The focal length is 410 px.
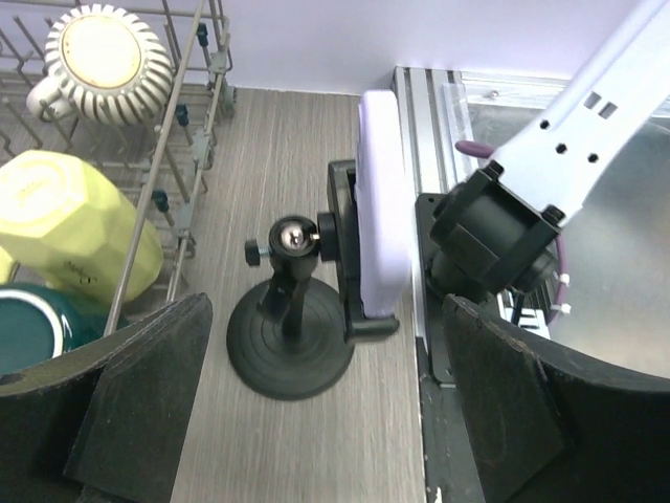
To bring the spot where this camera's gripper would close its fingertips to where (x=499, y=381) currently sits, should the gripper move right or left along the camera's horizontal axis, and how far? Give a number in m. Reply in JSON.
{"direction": "right", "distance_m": 0.043}

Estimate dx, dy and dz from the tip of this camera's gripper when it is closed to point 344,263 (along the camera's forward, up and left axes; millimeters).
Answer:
(47, 14, -8)

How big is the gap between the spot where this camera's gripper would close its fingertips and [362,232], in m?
0.03

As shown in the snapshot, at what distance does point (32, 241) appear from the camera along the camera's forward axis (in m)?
0.23

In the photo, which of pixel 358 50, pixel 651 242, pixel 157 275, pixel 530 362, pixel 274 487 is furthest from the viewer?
pixel 358 50

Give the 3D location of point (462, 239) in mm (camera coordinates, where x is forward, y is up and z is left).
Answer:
(282, 10, -87)

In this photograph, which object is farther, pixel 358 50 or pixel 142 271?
pixel 358 50

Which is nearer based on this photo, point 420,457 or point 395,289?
point 395,289

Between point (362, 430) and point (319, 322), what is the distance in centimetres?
9.5

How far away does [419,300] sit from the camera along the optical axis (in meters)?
0.39

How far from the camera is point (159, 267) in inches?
13.42

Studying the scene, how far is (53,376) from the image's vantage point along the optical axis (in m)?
0.07

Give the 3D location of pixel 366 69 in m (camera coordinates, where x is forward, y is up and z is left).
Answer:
(0.548, 0.246, -0.041)

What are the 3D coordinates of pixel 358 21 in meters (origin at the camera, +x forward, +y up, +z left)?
(0.492, 0.280, -0.027)

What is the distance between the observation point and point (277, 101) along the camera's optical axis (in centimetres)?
50.5

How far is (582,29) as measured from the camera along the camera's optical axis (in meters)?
0.49

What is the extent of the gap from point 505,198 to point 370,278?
6.25 inches

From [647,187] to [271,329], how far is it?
465mm

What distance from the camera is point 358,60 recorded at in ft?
1.76

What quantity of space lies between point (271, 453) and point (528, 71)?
0.55 meters

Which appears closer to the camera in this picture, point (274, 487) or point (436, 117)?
point (274, 487)

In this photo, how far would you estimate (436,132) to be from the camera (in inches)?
19.64

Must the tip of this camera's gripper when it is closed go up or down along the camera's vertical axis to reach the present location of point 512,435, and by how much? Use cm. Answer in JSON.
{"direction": "down", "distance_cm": 2.3}

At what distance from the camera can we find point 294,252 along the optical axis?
0.21 meters

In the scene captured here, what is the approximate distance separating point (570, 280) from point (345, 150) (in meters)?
0.28

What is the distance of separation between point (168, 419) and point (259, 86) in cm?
53.0

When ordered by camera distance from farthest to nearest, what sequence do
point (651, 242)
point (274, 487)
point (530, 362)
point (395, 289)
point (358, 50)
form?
point (358, 50) > point (651, 242) > point (274, 487) > point (395, 289) > point (530, 362)
